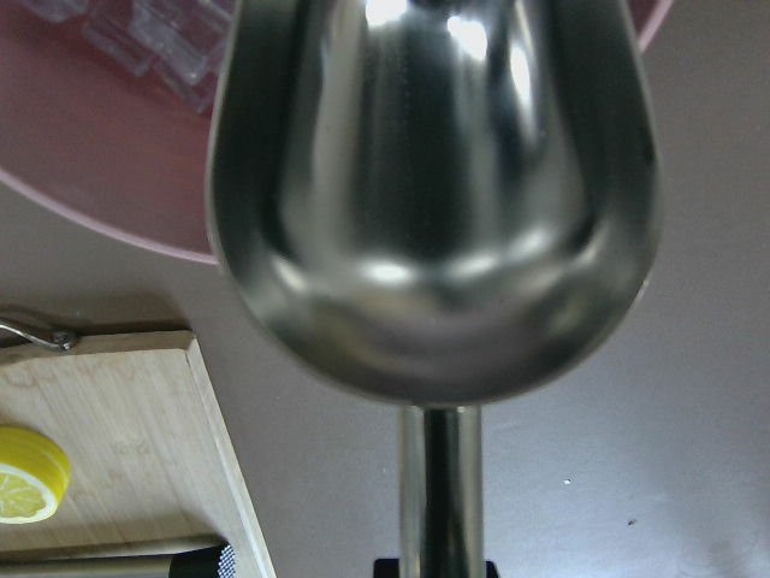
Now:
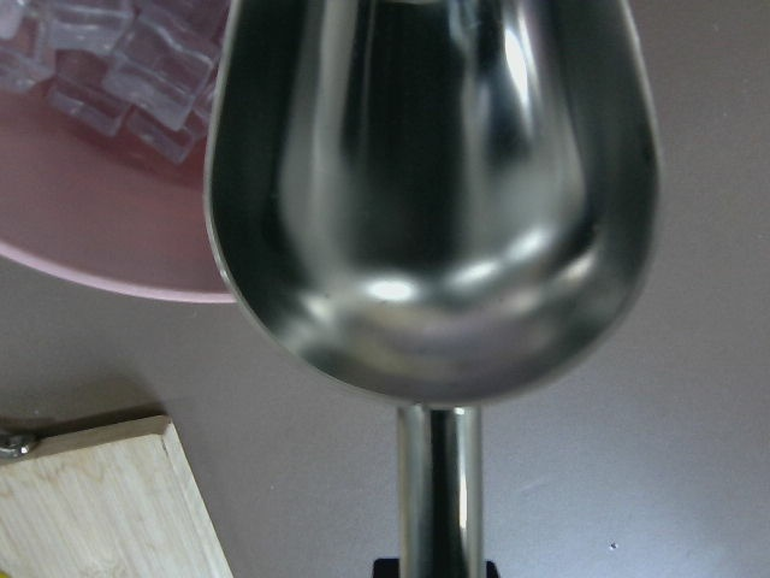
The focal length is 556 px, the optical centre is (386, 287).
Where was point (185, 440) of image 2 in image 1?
[206, 351]
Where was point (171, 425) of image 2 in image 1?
[194, 341]
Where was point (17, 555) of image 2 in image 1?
[58, 426]
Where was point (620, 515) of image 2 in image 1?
[578, 458]
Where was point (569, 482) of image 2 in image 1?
[539, 427]
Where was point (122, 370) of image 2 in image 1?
[153, 289]
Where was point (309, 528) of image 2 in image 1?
[306, 433]
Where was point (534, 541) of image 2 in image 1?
[499, 468]
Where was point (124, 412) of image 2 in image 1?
[153, 323]
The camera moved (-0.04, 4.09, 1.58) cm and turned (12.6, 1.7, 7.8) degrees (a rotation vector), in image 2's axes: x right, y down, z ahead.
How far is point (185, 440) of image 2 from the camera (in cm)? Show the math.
Match in image 1: (206, 351)
Lens distortion: small
Without the rotation = (206, 351) rotated by (-12.6, -1.7, -7.8) degrees = (196, 509)
Shift in y = 509 - 440 = 69 px
Pixels from centre = 509 - 287 = 222 px
Depth = (focal length * move down - pixels from centre * move ahead) / shift = (556 * 4.09 - 222 * 1.58) / 69 = (2274.04 - 350.76) / 69 = 1923.28 / 69 = 27.9 cm
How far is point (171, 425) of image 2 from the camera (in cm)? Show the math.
Match in image 1: (194, 341)
Lens distortion: small
Without the rotation = (194, 341) rotated by (-12.6, -1.7, -7.8) degrees = (183, 499)
Shift in y = 499 - 425 = 74 px
Pixels from centre = 499 - 287 = 212 px
Depth = (focal length * move down - pixels from centre * move ahead) / shift = (556 * 4.09 - 212 * 1.58) / 74 = (2274.04 - 334.96) / 74 = 1939.08 / 74 = 26.2 cm
